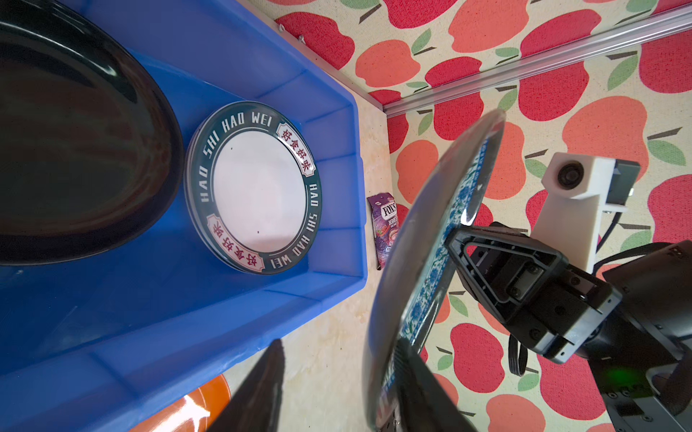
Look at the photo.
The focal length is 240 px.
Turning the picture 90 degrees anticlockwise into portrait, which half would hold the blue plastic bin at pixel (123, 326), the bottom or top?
Bottom.
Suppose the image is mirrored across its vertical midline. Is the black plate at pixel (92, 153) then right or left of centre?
Right.
